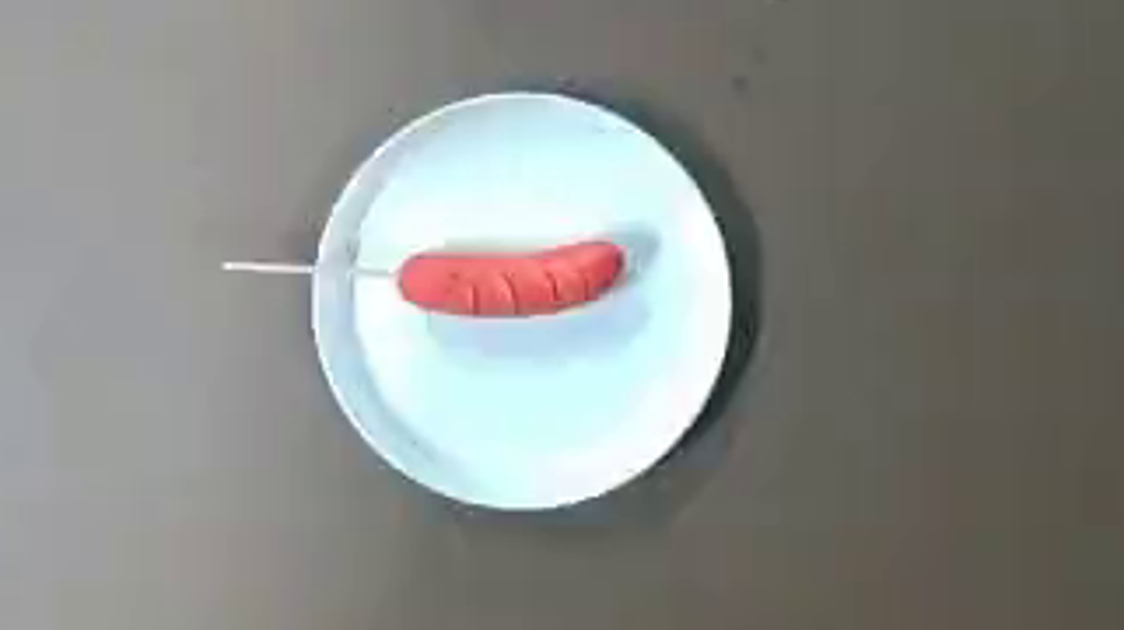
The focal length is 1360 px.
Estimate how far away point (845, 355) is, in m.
0.611
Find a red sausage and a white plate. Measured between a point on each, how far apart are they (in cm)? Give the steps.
Red sausage: at (474, 285), depth ~ 58.4 cm
White plate: at (512, 414), depth ~ 61.7 cm
Difference in the image plane ~ 6.1 cm
Depth difference = 61.7 - 58.4 = 3.3 cm
Distance = sqrt(difference in the image plane**2 + depth difference**2) = sqrt(6.1**2 + 3.3**2) = 6.9 cm
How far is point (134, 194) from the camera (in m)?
0.618
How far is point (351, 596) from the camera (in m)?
0.631
